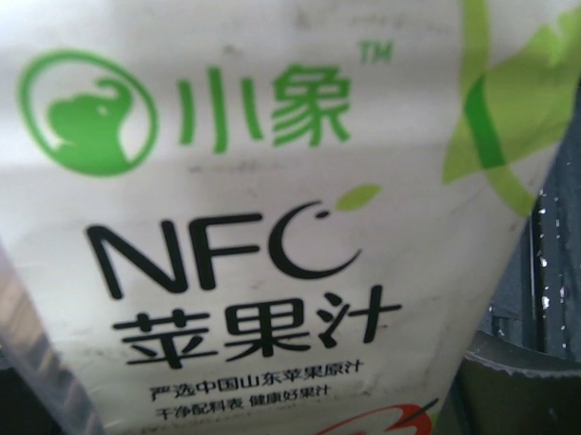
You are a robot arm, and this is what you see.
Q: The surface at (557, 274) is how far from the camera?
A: 21.0 centimeters
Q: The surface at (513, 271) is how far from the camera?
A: 21.8 centimeters
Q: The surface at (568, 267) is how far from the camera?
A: 21.0 centimeters
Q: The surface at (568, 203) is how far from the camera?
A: 22.5 centimeters
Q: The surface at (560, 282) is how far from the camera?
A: 20.8 centimeters
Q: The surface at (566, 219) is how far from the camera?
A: 22.1 centimeters
